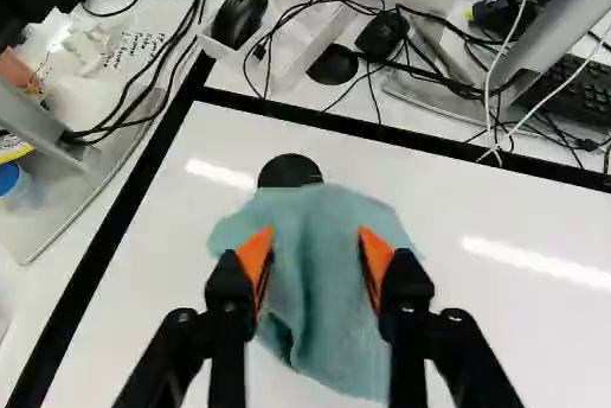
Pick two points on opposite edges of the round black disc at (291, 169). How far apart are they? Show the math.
Physical span ≈ 8.1 cm
Endpoints: (260, 172), (319, 168)
Span in pixels = √((319 − 260)² + (172 − 168)²) = 59 px
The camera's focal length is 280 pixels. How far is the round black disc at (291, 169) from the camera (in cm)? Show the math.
Distance = focal length × physical span / span in pixels = 280 × 8.1 / 59 = 38.4 cm
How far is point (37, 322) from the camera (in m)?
0.351
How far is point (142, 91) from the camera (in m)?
0.469
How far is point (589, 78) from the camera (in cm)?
41.8
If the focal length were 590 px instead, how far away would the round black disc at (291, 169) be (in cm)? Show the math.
Distance = focal length × physical span / span in pixels = 590 × 8.1 / 59 = 81.0 cm
